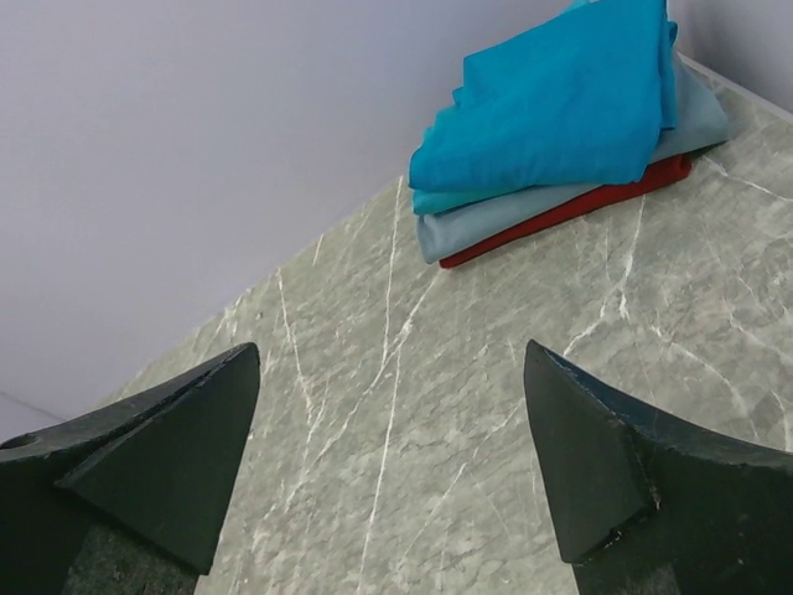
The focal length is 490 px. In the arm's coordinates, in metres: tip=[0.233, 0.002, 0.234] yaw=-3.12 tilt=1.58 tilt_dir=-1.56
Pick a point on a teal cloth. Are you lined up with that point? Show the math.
Teal cloth: at (560, 105)
Going straight down, the gripper lands at: (629, 530)
Gap right in the picture ≈ 0.060 m (measured parallel to the ground, though from here the point appears left of the landing spot)
Gap up in the picture ≈ 0.292 m
Picture right, in the arm's axes = (cos(yaw), sin(yaw)) = (cos(-3.12), sin(-3.12)) = (-1.000, -0.022)
Picture up, in the arm's axes = (-sin(yaw), cos(yaw)) = (0.022, -1.000)
Move = gap right · picture right + gap up · picture up = 0.060 · (-1.000, -0.022) + 0.292 · (0.022, -1.000) = (-0.054, -0.293) m
New position = tip + move = (0.233, 0.002) + (-0.054, -0.293) = (0.179, -0.291) m
Distance to move = √((-0.054)² + (-0.293)²) = 0.298 m
Lined up (within 0.02 m)? 0.298 ≥ 0.02, so no
